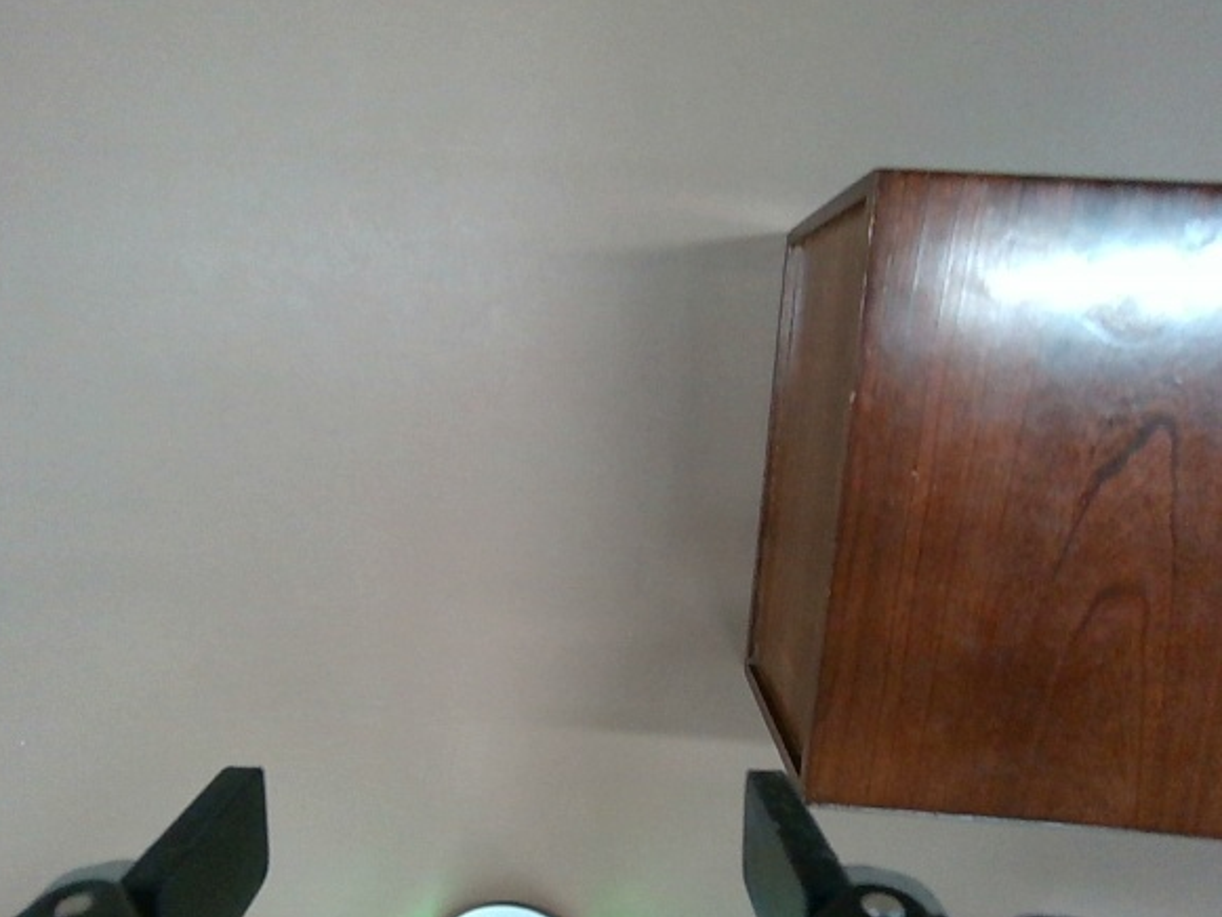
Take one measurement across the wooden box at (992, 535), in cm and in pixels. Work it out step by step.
True size: about 33.7 cm
Edges: (981, 813), (1007, 177)
Apparent size = sqrt((1007 - 981)^2 + (813 - 177)^2) = 637 px
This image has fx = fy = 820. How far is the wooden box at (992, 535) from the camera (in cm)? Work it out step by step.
Distance = focal length * true size / apparent size = 820 * 33.7 / 637 = 43.4 cm
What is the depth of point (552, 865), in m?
0.71
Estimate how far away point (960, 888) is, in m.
0.68
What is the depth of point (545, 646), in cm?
67.5
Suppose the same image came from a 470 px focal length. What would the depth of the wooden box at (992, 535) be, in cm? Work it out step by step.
Distance = focal length * true size / apparent size = 470 * 33.7 / 637 = 24.9 cm
